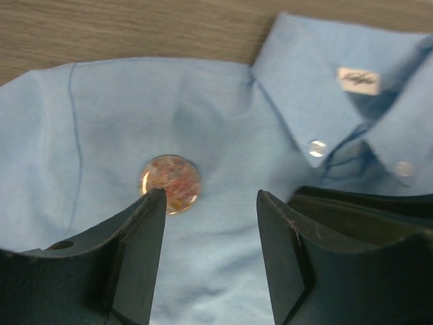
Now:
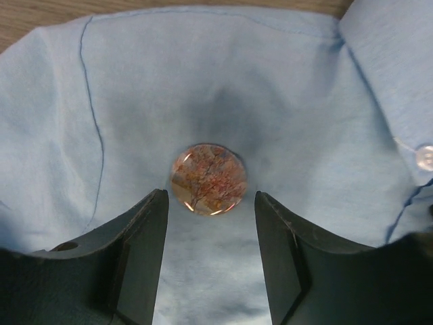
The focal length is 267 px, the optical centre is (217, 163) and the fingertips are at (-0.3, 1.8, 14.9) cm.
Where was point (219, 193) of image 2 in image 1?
[179, 194]
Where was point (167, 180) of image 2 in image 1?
[136, 187]
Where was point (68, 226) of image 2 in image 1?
[46, 238]
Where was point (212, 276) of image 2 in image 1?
[178, 267]
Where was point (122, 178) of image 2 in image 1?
[97, 189]
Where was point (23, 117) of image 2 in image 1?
[7, 142]
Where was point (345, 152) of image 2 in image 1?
[265, 153]
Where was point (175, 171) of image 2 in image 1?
[143, 179]
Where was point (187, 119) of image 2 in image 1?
[152, 135]
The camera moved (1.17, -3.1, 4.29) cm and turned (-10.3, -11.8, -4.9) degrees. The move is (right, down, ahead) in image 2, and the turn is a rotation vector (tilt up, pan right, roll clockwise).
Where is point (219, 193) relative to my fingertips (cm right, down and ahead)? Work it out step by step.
In image 1: (179, 194)
Lens distortion: small
Corrected for the turn = (179, 194) rotated by (10.3, 11.8, 4.9) degrees = (234, 145)
Disparity in y = 145 - 193 = -48 px
Pixels from centre = 145 - 163 = -18 px
Depth = (focal length * move down - pixels from centre * move ahead) / disparity = (267 * (-3.1) - (-18) * 4.29) / (-48) = (-827.7 - (-77.22)) / (-48) = -750.48 / (-48) = 15.6 cm
Right of the camera = (x - centre x) * depth / focal length = (219 - 217) * 15.6 / 267 = 0.1 cm
Down from the camera = (y - centre y) * depth / focal length = (193 - 163) * 15.6 / 267 = 1.8 cm
From the fingertips = (right, down, depth) - fingertips = (0.1, 1.8, 15.6) - (-0.3, 1.8, 14.9) = (0.4, 0.0, 0.7) cm
Between the fingers? yes
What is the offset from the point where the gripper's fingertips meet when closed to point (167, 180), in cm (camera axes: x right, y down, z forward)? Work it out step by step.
In image 1: (136, 187)
Lens distortion: small
Corrected for the turn = (136, 187) rotated by (10.3, 11.8, 4.9) degrees = (194, 134)
Disparity in y = 134 - 180 = -46 px
Pixels from centre = 134 - 163 = -29 px
Depth = (focal length * move down - pixels from centre * move ahead) / disparity = (267 * (-3.1) - (-29) * 4.29) / (-46) = (-827.7 - (-124.41)) / (-46) = -703.29 / (-46) = 15.3 cm
Right of the camera = (x - centre x) * depth / focal length = (167 - 217) * 15.3 / 267 = -2.9 cm
Down from the camera = (y - centre y) * depth / focal length = (180 - 163) * 15.3 / 267 = 1.0 cm
From the fingertips = (right, down, depth) - fingertips = (-2.9, 1.0, 15.3) - (-0.3, 1.8, 14.9) = (-2.6, -0.8, 0.4) cm
Between the fingers? maybe
